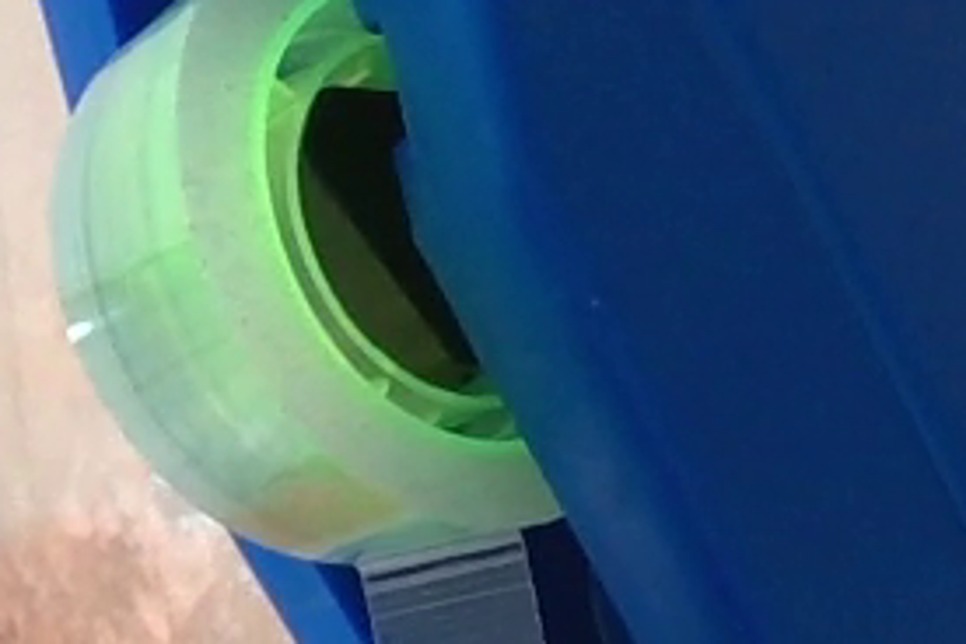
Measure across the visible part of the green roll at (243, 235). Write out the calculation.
True size ≈ 4.1 cm
Opposite edges: (161, 17), (368, 567)
Size in pixels = √((368 - 161)² + (567 - 17)²) = 588 px
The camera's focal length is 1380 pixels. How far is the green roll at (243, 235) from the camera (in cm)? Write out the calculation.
Distance from the camera = focal length × true size / size in pixels = 1380 × 4.1 / 588 = 9.6 cm
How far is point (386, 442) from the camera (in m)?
0.09
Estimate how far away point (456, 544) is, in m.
0.10
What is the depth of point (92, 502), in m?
0.28
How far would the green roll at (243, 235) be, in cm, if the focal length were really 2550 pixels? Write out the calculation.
Distance from the camera = focal length × true size / size in pixels = 2550 × 4.1 / 588 = 17.8 cm
